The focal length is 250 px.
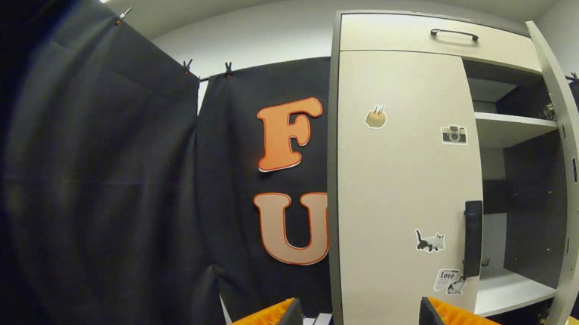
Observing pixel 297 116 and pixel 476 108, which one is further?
pixel 297 116

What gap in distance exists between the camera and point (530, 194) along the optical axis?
1.285 ft

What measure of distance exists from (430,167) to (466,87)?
0.206 metres

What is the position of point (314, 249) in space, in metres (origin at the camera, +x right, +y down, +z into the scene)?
(0.078, 0.360, 0.826)

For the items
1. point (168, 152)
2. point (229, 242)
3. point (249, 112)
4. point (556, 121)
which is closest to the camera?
point (556, 121)

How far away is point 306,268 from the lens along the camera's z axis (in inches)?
32.89

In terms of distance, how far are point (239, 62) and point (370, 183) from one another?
1.200m

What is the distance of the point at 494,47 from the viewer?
35.1 cm

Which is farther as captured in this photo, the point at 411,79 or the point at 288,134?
the point at 288,134

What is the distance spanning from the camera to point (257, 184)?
3.116ft

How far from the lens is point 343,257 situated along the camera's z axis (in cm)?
35.7

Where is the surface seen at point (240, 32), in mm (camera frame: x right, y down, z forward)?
(-450, -1093, 1554)

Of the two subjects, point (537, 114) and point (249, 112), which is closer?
point (537, 114)

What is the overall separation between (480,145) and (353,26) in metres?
0.515

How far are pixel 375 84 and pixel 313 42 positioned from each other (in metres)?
1.029

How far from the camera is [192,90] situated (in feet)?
3.424

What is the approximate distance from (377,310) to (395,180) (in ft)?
0.870

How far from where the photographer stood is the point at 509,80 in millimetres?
393

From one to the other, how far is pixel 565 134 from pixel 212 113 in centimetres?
124.6

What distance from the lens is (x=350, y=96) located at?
411 millimetres

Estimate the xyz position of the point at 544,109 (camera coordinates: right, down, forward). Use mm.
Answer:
(579, -174, 317)

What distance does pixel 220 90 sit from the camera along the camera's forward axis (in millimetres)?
1117

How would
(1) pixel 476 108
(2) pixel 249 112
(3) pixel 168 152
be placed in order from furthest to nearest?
(2) pixel 249 112 > (3) pixel 168 152 > (1) pixel 476 108
